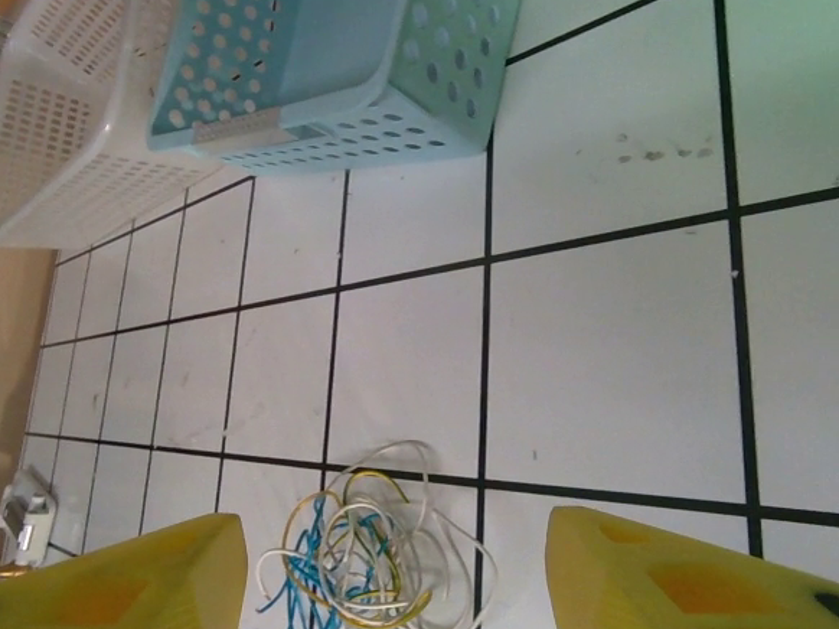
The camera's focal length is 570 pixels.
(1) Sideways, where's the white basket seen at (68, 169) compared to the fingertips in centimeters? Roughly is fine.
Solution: 21 to the left
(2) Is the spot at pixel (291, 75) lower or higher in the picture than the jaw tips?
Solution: higher
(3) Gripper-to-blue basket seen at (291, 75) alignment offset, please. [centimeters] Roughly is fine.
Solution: 7 to the left / 5 up
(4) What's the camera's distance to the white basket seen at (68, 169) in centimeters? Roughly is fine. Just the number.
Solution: 37
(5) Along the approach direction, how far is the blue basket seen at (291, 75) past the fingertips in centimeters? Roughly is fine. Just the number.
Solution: 37
